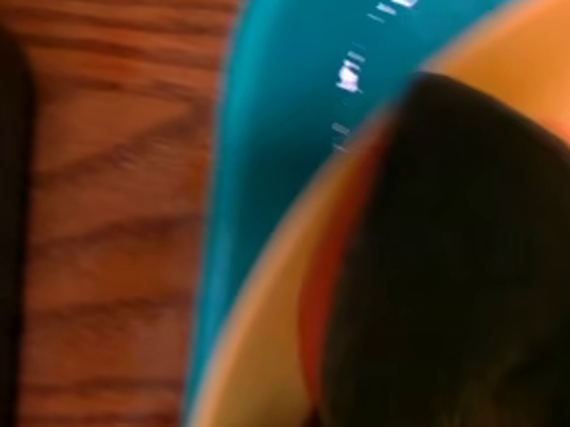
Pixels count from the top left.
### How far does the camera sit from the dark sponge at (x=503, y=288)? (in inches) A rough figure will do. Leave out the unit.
3

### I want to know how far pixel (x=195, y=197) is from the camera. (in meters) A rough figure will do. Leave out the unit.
0.11

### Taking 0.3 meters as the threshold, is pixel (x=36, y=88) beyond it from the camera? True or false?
false

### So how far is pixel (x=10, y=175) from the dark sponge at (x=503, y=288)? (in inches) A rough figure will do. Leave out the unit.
3

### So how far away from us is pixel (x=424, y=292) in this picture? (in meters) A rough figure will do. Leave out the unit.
0.08

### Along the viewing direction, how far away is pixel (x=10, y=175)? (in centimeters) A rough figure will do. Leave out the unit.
11

